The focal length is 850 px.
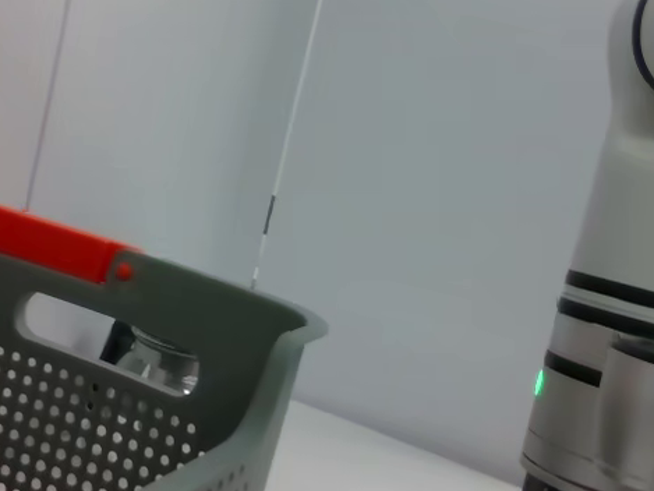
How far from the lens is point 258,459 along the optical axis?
34.3 centimetres

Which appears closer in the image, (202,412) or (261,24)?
(202,412)

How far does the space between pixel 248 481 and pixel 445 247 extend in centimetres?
57.6

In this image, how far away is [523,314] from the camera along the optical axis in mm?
871

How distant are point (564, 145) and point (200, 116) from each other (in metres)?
0.362

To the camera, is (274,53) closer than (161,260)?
No

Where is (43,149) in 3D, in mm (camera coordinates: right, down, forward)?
(-190, -64, 560)

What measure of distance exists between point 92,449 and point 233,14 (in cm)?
44.5

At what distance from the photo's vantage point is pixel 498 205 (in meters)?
0.872

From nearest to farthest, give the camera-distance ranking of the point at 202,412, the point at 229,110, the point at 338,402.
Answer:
the point at 202,412, the point at 229,110, the point at 338,402

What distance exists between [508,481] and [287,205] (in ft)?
1.188

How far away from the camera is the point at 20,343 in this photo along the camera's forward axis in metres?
0.452

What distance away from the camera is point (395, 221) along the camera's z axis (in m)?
0.898

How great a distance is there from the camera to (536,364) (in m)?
0.871

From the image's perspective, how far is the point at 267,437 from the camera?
0.343 m

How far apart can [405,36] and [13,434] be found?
0.594 m

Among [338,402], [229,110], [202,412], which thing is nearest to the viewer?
[202,412]

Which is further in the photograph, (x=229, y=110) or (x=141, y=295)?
(x=229, y=110)

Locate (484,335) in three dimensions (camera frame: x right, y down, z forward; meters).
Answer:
(0.160, 0.091, 0.881)

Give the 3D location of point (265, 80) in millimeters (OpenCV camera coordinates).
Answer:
(-62, -168, 851)

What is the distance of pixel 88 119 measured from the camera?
0.597 m

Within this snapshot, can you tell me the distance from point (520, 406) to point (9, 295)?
0.575 meters

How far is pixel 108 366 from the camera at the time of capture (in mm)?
443
